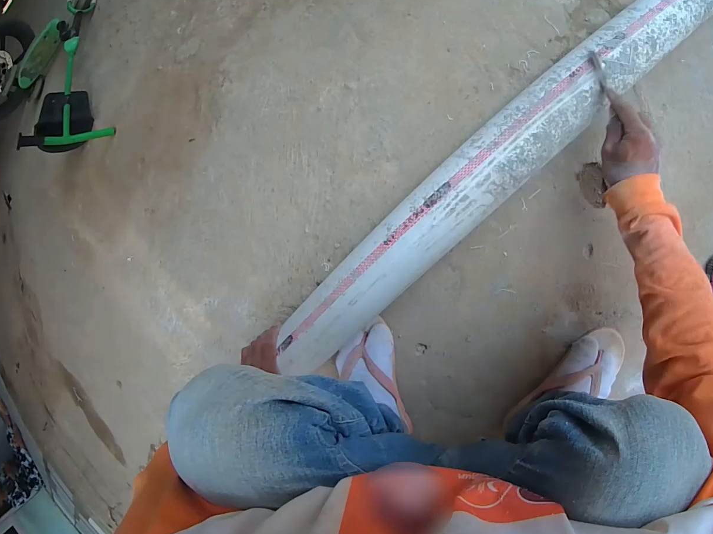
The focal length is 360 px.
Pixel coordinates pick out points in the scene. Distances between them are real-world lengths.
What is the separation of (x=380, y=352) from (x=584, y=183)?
385mm

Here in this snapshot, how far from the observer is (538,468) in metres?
0.19

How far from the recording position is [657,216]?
0.26 m

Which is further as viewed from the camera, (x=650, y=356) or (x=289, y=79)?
(x=289, y=79)

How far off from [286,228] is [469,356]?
1.164ft

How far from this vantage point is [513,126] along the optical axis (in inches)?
14.10

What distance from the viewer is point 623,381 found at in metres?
0.44

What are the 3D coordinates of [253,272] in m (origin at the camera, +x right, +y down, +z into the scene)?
(-0.185, 0.009, 0.627)

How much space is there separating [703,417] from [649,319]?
0.14 meters

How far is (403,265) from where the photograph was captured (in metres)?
0.44

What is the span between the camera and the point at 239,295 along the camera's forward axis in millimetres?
651

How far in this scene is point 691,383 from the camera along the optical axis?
195 millimetres

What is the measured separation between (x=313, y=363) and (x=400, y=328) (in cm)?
14.5

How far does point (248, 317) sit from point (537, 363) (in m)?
0.51

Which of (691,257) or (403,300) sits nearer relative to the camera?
(691,257)

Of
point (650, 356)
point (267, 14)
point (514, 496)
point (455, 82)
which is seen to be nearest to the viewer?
point (514, 496)

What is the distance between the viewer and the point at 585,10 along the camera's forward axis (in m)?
0.36

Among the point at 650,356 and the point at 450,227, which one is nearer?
the point at 650,356

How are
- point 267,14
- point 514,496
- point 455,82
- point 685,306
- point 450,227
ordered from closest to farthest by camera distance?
point 514,496 < point 685,306 < point 450,227 < point 455,82 < point 267,14

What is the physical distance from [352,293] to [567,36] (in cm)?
49.0

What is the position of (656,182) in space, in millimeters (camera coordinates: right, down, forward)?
(302, -91, 268)

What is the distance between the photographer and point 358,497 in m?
0.21

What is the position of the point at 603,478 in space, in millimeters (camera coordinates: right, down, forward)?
(129, 120, 138)
